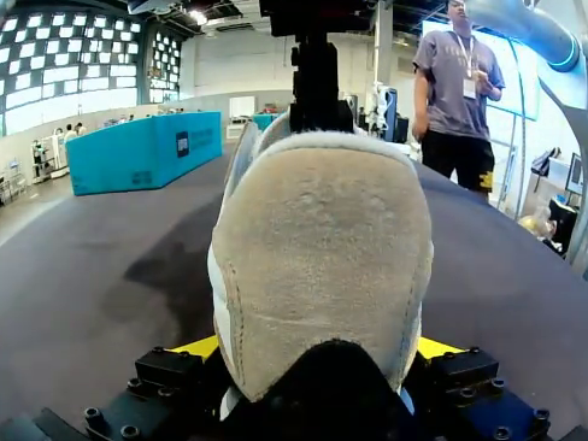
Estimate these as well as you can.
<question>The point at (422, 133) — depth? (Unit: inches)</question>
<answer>Roughly 45.7 in</answer>
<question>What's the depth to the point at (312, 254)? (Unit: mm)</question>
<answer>Roughly 63 mm</answer>
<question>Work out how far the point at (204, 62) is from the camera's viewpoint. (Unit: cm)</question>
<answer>Roughly 557.8 cm</answer>
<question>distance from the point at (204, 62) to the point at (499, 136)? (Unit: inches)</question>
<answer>Roughly 266.2 in</answer>
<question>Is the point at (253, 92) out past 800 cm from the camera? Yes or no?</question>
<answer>No</answer>
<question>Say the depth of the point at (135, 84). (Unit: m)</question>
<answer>Roughly 5.042 m</answer>
